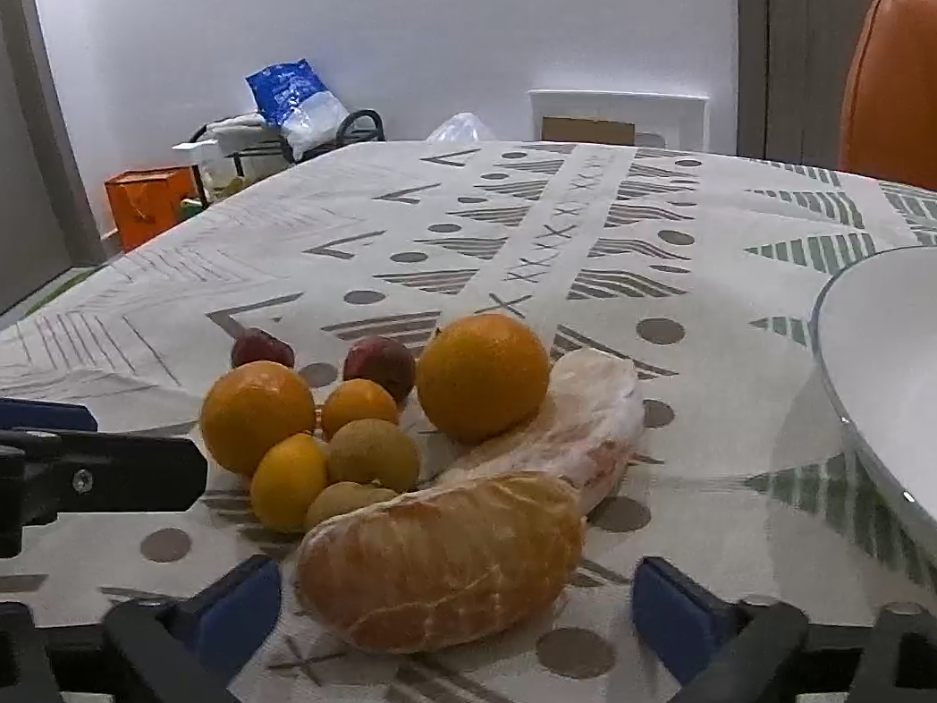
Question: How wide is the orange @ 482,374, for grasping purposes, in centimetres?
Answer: 4.1 centimetres

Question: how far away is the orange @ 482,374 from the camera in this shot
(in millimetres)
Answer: 195 millimetres

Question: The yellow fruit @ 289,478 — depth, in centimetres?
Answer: 18.2 centimetres

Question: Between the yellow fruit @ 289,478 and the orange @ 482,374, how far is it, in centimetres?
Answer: 6.3 centimetres

